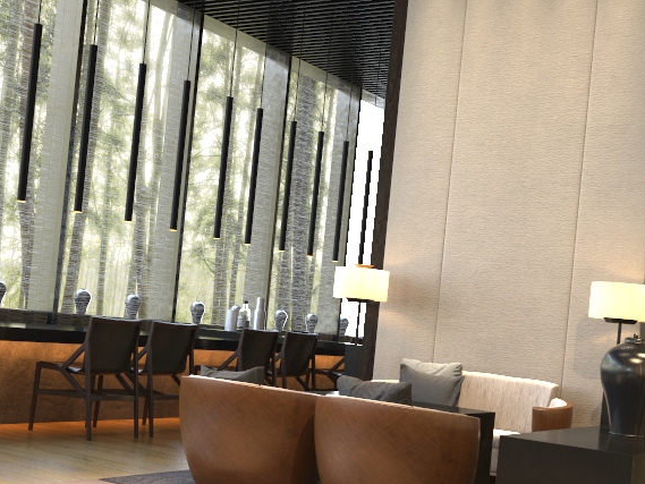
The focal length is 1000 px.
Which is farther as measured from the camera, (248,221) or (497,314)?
(248,221)

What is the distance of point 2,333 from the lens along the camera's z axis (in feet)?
22.1

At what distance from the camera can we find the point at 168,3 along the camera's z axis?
33.4 feet

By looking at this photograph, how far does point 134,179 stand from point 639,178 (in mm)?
3971

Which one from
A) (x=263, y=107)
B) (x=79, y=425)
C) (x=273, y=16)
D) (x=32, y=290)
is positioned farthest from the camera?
(x=263, y=107)

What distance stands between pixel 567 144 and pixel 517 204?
51 centimetres

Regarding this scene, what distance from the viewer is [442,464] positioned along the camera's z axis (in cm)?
434

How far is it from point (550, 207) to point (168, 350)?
9.64 feet

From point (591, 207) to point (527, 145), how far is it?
63 centimetres

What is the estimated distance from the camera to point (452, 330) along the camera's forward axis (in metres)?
6.85

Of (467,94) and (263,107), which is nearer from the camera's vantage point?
(467,94)

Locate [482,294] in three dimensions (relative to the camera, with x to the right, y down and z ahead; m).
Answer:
(1.09, 0.35, 6.76)

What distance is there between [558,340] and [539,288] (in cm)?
37

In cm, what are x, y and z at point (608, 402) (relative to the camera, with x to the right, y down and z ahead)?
(138, 77, 472)

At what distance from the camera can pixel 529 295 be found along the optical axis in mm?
6556

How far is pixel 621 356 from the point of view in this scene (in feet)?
15.2

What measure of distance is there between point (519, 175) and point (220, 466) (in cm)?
301

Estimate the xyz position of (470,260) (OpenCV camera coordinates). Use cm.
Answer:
(102, 12, 684)

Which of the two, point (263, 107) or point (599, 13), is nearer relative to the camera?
point (599, 13)

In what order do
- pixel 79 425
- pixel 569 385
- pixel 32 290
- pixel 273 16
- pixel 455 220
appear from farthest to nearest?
pixel 273 16 → pixel 32 290 → pixel 79 425 → pixel 455 220 → pixel 569 385

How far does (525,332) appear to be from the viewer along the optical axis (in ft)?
21.5

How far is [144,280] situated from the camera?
10.00m

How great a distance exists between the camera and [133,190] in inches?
321
